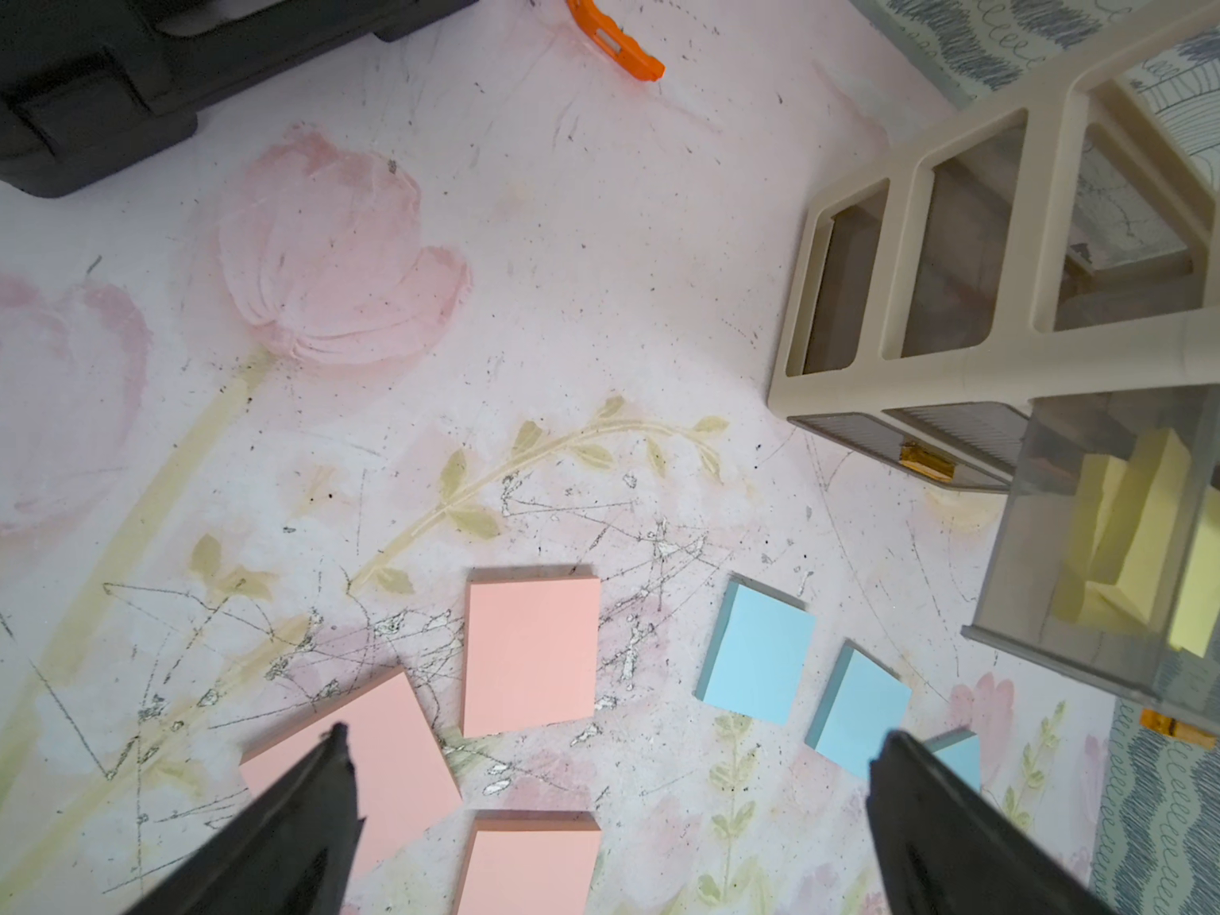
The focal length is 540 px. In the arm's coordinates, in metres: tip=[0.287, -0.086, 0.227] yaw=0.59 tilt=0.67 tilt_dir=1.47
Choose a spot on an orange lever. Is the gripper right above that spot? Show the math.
Orange lever: pixel (618, 44)
Going straight down, the gripper lands at: (438, 576)
Offset right in the image ≈ 0.096 m
Offset up in the image ≈ 0.285 m
Image right, in the arm's axes = (cos(yaw), sin(yaw)) = (cos(0.59), sin(0.59)) = (0.831, 0.556)
Image up, in the arm's axes = (-sin(yaw), cos(yaw)) = (-0.556, 0.831)
Move = offset right × image right + offset up × image up = 0.096 × (0.831, 0.556) + 0.285 × (-0.556, 0.831) = (-0.079, 0.290) m
Goal = tip + move = (0.287, -0.086) + (-0.079, 0.290) = (0.208, 0.204) m
Length of the move = √((-0.079)² + 0.290²) = 0.301 m
Lined up (within 0.02 m)? 0.301 ≥ 0.02, so no
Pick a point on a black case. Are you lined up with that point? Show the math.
Black case: pixel (51, 87)
Going straight down, the gripper lands at: (438, 576)
Offset right in the image ≈ -0.132 m
Offset up in the image ≈ 0.169 m
Image right, in the arm's axes = (cos(yaw), sin(yaw)) = (cos(0.59), sin(0.59)) = (0.831, 0.556)
Image up, in the arm's axes = (-sin(yaw), cos(yaw)) = (-0.556, 0.831)
Move = offset right × image right + offset up × image up = -0.132 × (0.831, 0.556) + 0.169 × (-0.556, 0.831) = (-0.204, 0.067) m
Goal = tip + move = (0.287, -0.086) + (-0.204, 0.067) = (0.083, -0.019) m
Length of the move = √((-0.204)² + 0.067²) = 0.215 m
Lined up (within 0.02 m)? 0.215 ≥ 0.02, so no
